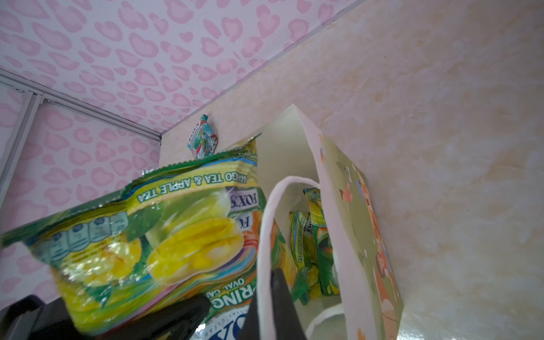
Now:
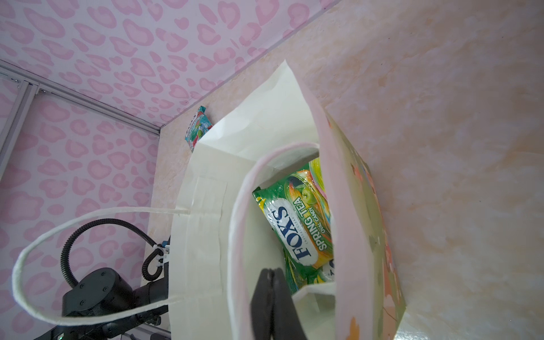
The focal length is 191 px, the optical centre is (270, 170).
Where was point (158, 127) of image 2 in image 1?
[159, 134]
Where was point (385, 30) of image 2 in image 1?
[380, 48]
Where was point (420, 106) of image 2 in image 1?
[413, 122]
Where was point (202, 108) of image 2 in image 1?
[205, 116]
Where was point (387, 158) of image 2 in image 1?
[383, 169]
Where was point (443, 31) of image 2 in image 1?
[433, 52]
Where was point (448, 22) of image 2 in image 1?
[438, 45]
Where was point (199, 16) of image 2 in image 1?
[203, 30]
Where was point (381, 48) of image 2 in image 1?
[377, 65]
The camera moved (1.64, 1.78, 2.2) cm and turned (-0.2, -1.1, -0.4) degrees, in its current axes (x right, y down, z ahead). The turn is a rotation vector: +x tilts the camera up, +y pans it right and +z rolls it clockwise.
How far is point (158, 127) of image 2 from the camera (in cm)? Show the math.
In image 1: (159, 134)
Lens distortion: small
Without the rotation = (159, 134) rotated by (0.2, 1.1, 0.4) degrees = (164, 133)
Parallax in x = 164 - 158 = 6 px, too small to triangulate
Depth by eye ~ 92.9 cm
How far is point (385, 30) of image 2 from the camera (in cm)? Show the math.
In image 1: (380, 48)
Lens distortion: small, but non-square pixels can throw off triangulation
Depth by eye ~ 37.4 cm
